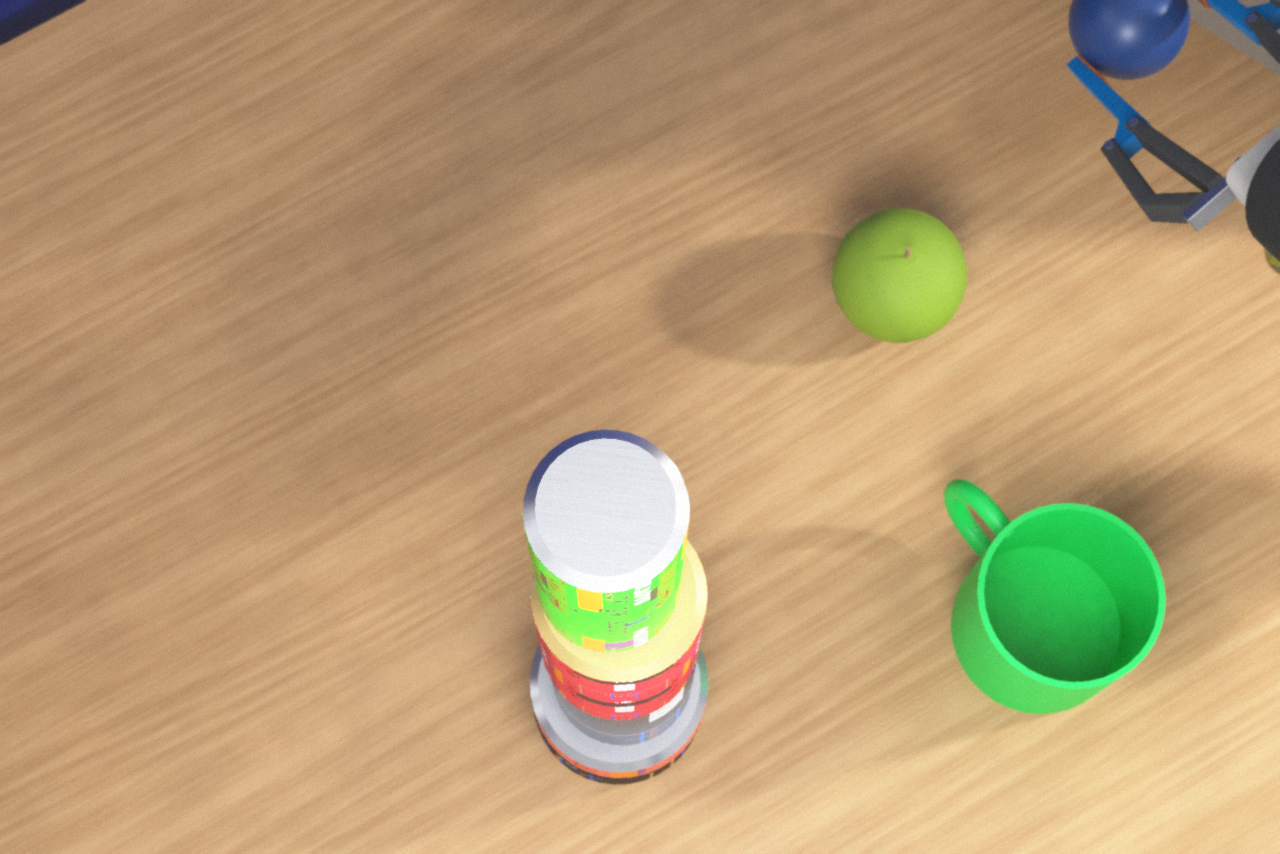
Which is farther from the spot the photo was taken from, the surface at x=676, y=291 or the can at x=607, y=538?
surface at x=676, y=291
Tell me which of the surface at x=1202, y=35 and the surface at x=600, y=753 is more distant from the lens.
surface at x=1202, y=35
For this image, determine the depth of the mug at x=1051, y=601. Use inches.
46.6
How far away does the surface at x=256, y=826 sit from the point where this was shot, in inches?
45.6
